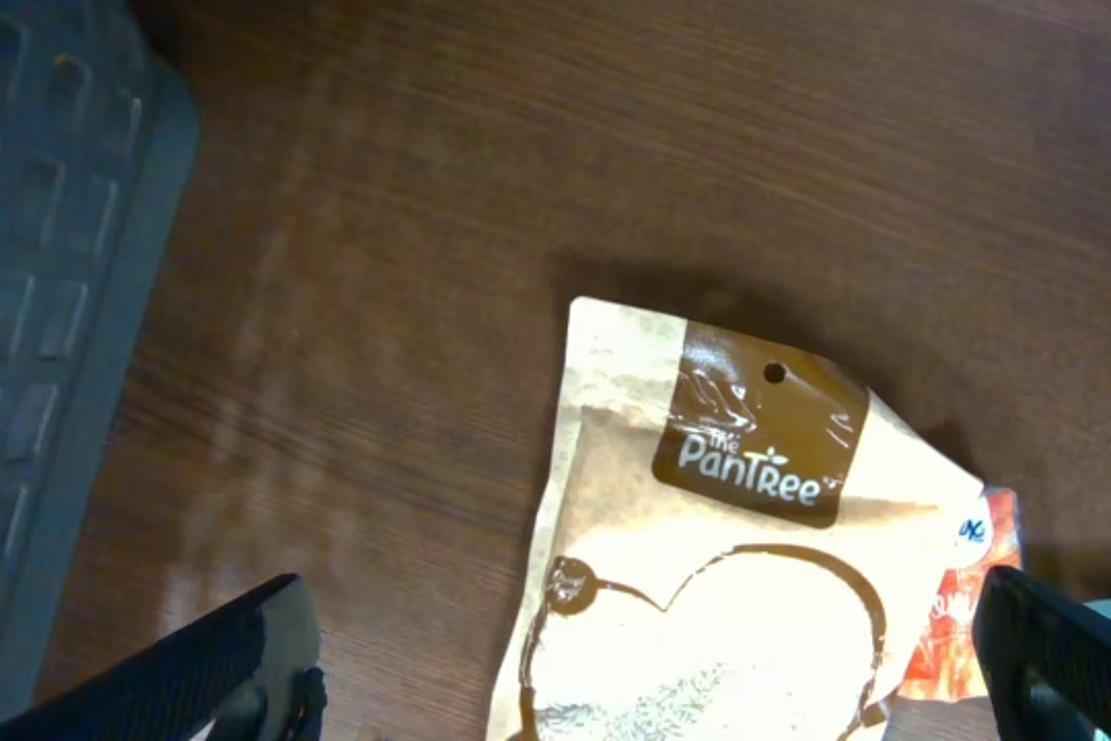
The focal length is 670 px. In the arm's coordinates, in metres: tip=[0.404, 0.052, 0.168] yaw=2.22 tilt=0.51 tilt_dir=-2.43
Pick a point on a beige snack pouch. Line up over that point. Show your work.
Beige snack pouch: pixel (751, 511)
Where the gripper would land: (661, 484)
Offset right in the picture ≈ 0.033 m
Offset up in the picture ≈ -0.009 m
Picture right, in the arm's axes = (cos(yaw), sin(yaw)) = (cos(2.22), sin(2.22)) = (-0.605, 0.797)
Picture up, in the arm's axes = (-sin(yaw), cos(yaw)) = (-0.797, -0.605)
Move = offset right × picture right + offset up × picture up = 0.033 × (-0.605, 0.797) + (-0.009) × (-0.797, -0.605) = (-0.013, 0.032) m
Target = tip + move = (0.404, 0.052) + (-0.013, 0.032) = (0.391, 0.084) m
Distance to move = √((-0.013)² + 0.032²) = 0.035 m
Already lined up (within 0.02 m)? 0.035 ≥ 0.02, so no
